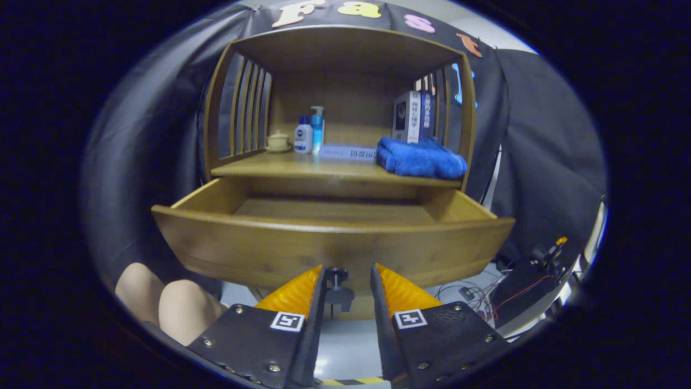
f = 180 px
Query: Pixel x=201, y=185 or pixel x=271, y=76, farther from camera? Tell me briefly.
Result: That's pixel x=201, y=185.
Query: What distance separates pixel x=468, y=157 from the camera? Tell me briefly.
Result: Around 29.6 cm.
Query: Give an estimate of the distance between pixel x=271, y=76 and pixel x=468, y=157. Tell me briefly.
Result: Straight line: 70.5 cm.
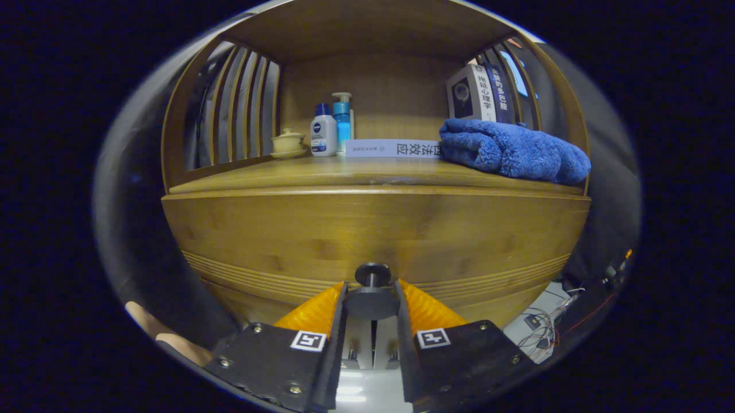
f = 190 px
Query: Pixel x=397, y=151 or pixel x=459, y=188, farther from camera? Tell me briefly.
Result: That's pixel x=397, y=151.
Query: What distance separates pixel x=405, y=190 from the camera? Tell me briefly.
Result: Around 11.5 cm.
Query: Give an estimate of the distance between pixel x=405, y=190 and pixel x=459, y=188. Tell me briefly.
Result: Straight line: 4.0 cm.
